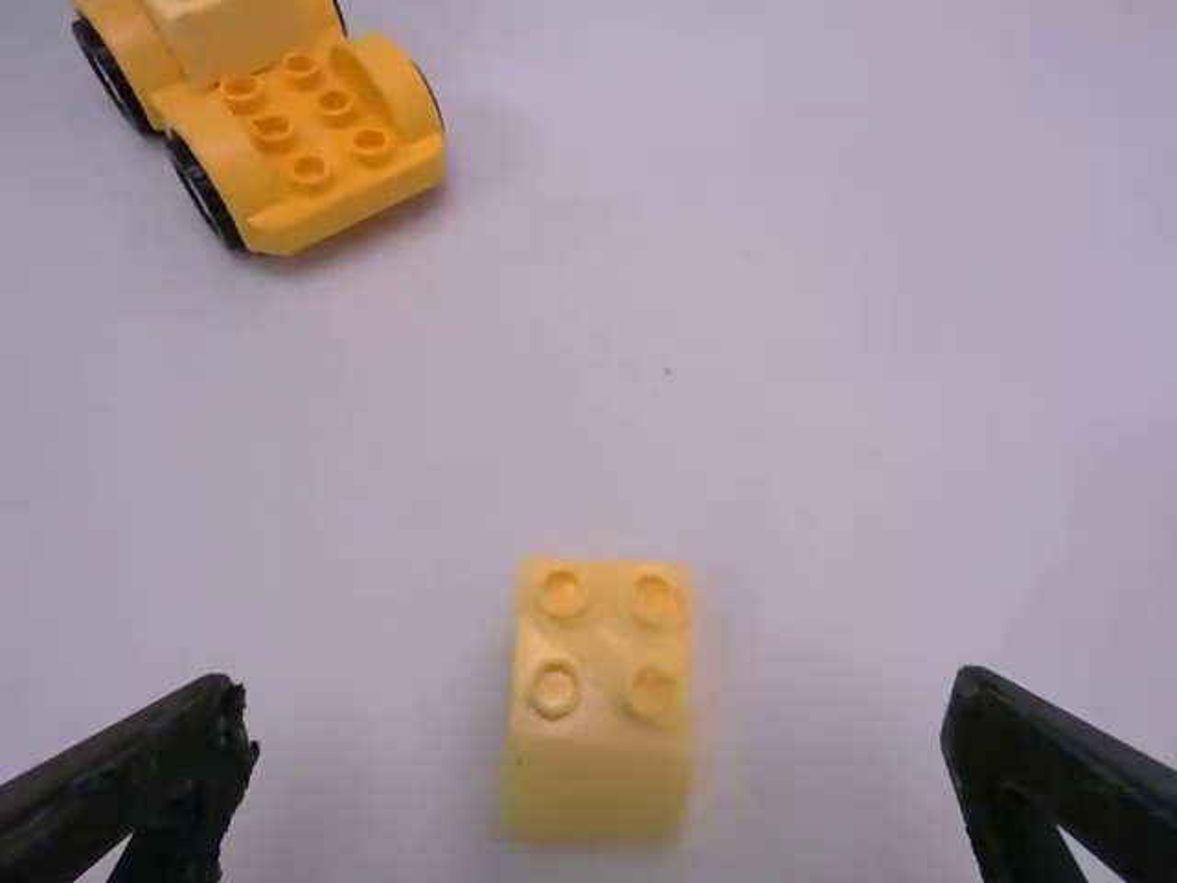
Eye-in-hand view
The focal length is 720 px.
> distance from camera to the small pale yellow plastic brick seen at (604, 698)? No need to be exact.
12cm.
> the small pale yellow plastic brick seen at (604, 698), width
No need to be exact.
3cm.
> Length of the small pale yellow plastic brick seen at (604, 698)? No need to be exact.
5cm.
